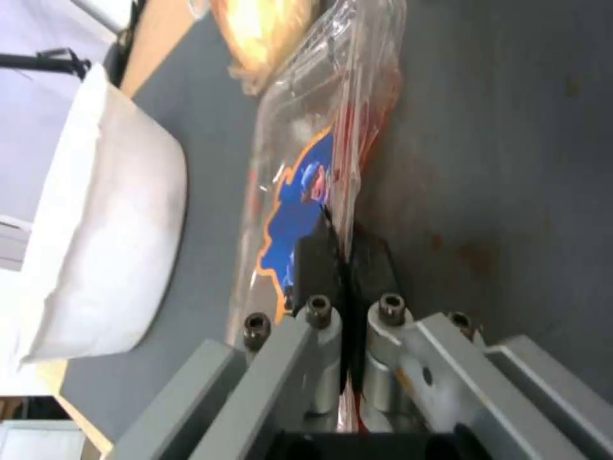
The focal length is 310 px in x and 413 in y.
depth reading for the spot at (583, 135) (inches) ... 5
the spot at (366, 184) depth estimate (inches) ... 7
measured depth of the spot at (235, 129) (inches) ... 11
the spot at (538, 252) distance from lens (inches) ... 5
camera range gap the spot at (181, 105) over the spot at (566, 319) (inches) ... 11
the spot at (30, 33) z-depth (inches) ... 31
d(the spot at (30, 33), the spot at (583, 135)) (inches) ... 44
